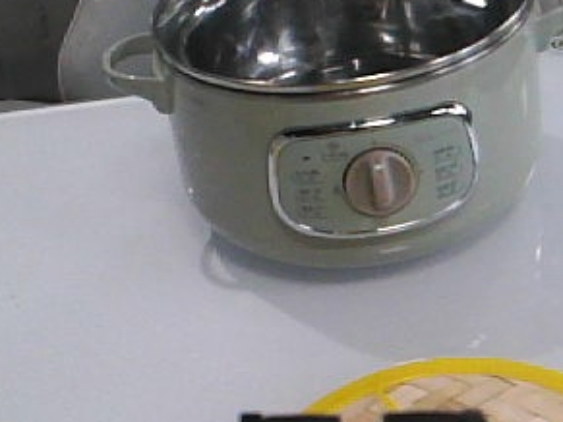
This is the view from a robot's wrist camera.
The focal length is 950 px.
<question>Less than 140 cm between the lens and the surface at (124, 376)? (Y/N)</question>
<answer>Y</answer>
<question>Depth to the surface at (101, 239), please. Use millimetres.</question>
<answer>680 mm</answer>
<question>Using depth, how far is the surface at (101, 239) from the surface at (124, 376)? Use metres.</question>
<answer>0.14 m</answer>
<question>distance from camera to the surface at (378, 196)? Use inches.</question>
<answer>21 in</answer>
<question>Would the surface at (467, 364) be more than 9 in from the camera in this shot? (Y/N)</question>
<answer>Y</answer>
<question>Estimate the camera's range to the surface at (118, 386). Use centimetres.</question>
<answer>56 cm</answer>
